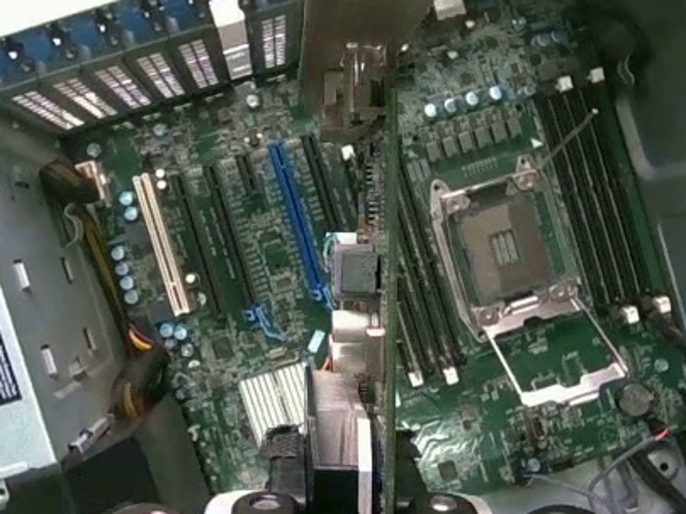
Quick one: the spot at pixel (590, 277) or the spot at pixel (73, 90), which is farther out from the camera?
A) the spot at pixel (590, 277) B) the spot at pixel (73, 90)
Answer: A
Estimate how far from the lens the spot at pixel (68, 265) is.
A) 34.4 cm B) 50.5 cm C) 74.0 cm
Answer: A
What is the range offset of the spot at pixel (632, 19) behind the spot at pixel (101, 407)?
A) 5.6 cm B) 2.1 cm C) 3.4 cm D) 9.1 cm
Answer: A
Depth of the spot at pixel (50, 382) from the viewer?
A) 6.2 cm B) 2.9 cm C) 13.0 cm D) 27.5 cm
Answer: D
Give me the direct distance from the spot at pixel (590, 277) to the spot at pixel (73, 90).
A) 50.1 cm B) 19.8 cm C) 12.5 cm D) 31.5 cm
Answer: D
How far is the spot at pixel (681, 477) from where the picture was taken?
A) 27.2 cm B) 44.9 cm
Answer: B
